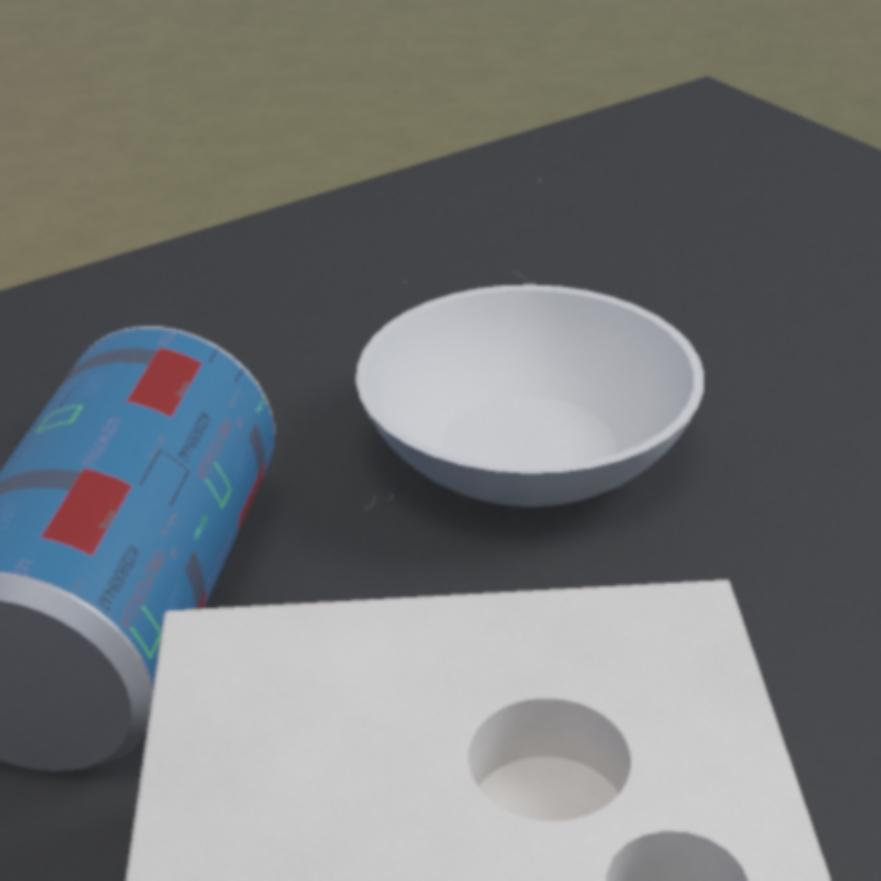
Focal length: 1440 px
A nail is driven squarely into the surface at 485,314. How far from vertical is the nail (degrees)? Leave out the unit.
66
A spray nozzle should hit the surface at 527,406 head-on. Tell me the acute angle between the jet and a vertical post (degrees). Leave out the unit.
1
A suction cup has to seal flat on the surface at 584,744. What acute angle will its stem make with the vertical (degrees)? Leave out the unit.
90
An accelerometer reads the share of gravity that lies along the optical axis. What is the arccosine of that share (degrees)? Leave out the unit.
55
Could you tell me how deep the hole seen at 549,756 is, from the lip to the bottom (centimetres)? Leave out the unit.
2
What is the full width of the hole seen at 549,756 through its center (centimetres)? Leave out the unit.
3
